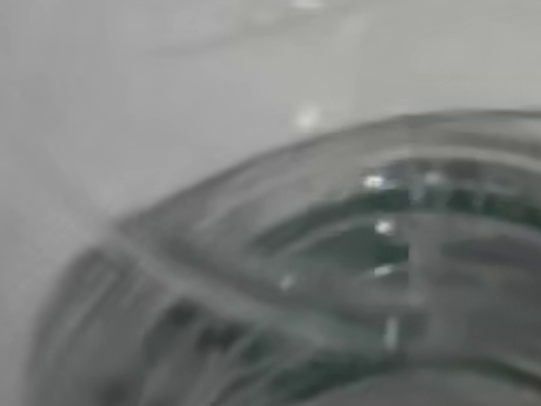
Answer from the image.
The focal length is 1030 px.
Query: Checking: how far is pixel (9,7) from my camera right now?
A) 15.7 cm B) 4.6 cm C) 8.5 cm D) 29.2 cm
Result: D
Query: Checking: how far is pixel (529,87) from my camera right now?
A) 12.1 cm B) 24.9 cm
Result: B
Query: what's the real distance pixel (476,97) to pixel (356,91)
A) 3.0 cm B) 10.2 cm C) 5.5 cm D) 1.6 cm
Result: A
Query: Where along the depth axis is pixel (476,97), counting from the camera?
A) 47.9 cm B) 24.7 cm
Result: B
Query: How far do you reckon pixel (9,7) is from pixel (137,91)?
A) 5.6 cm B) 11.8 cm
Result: A
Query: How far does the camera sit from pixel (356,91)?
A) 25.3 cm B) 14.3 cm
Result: A
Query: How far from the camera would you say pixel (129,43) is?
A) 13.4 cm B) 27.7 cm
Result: B
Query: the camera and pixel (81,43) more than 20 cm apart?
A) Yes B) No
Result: A
